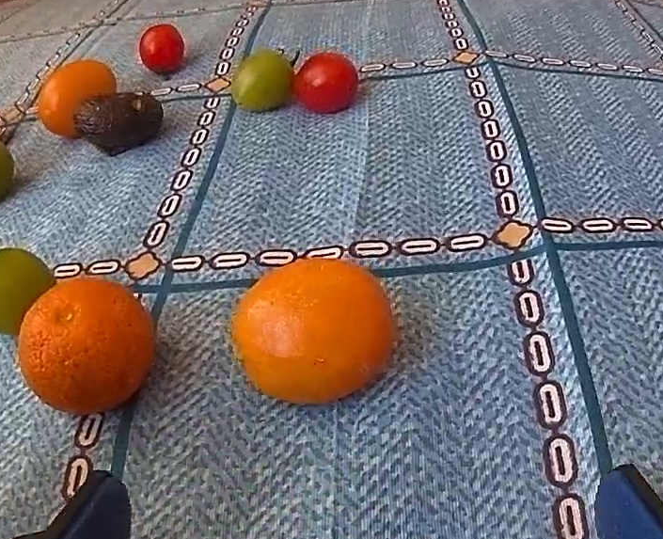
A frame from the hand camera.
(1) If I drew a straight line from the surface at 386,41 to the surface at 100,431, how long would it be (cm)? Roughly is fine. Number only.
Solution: 24
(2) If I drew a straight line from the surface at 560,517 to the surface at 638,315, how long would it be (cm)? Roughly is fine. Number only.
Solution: 7
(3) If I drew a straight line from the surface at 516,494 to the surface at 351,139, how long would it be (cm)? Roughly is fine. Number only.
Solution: 16
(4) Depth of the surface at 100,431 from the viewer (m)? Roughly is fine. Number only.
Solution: 0.15
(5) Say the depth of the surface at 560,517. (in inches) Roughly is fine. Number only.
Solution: 5
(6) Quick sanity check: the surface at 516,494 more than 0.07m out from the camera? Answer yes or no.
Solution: yes
